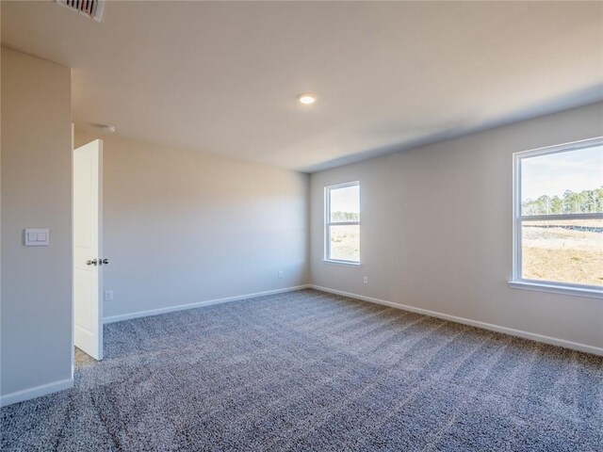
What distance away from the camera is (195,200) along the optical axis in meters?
4.48

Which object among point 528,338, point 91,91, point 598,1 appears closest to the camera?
point 598,1

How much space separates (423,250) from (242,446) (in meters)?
3.42

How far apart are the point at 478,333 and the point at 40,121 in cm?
462

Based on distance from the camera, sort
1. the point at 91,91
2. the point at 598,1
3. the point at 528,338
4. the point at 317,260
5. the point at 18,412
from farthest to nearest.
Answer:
the point at 317,260, the point at 528,338, the point at 91,91, the point at 18,412, the point at 598,1

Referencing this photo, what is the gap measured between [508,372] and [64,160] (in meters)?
3.98

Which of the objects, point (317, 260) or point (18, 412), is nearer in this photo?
point (18, 412)

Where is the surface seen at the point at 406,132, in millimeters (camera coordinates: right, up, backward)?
(1314, 1172, -3617)

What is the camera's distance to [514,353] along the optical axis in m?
2.84

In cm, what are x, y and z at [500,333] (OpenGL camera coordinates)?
(232, -126, -337)

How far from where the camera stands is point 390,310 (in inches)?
172

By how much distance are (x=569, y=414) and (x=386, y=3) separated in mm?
2831

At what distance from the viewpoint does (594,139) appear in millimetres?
2828

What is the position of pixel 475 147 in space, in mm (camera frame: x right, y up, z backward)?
(2186, 989, -3637)

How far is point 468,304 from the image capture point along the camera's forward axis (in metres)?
3.71

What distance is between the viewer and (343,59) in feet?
6.88

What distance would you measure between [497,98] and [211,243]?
4.08m

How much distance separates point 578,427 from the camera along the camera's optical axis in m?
1.81

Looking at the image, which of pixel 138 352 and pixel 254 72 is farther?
pixel 138 352

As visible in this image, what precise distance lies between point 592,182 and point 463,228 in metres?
1.27

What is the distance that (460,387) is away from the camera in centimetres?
225

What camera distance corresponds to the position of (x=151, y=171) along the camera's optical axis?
4.07m

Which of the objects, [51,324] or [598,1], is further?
[51,324]
